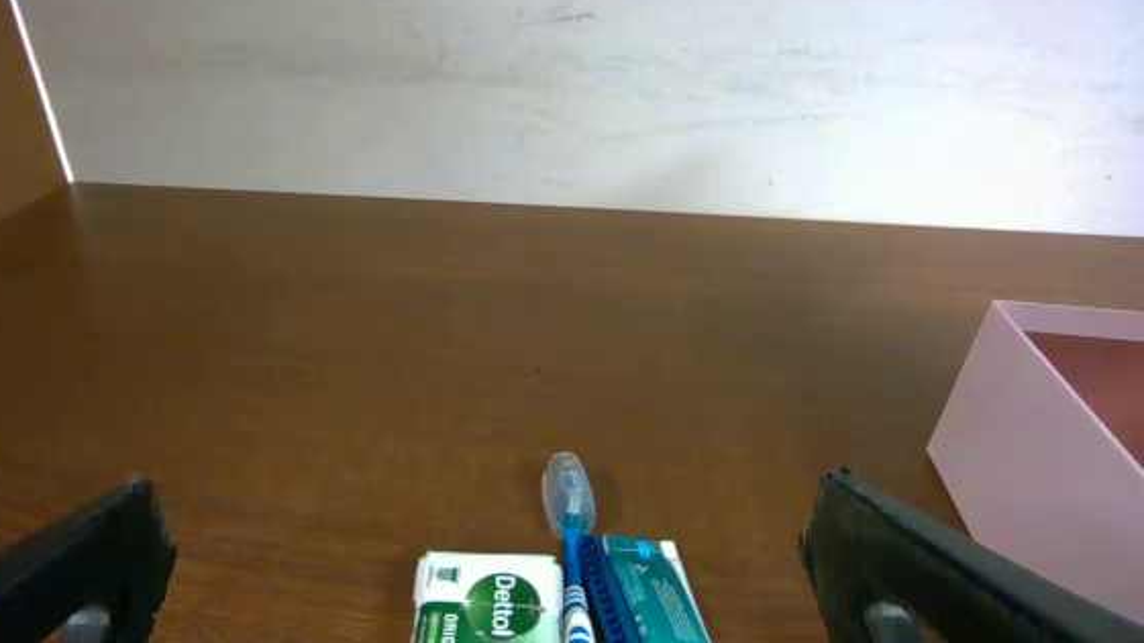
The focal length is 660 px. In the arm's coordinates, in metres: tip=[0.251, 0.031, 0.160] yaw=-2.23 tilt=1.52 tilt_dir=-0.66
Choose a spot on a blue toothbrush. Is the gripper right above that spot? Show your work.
Blue toothbrush: at (565, 488)
Spot straight below the gripper: below the image
Gap right in the image: about 0.033 m
Gap up in the image: about 0.146 m
Image right, in the arm's axes = (cos(yaw), sin(yaw)) = (cos(-2.23), sin(-2.23)) = (-0.612, -0.790)
Image up, in the arm's axes = (-sin(yaw), cos(yaw)) = (0.790, -0.612)
Move = gap right * image right + gap up * image up = 0.033 * (-0.612, -0.790) + 0.146 * (0.790, -0.612) = (0.095, -0.115) m
New position = tip + move = (0.251, 0.031) + (0.095, -0.115) = (0.346, -0.084) m
Distance to move = sqrt(0.095^2 + (-0.115)^2) = 0.149 m
Lined up (within 0.02 m)? 0.149 >= 0.02, so no
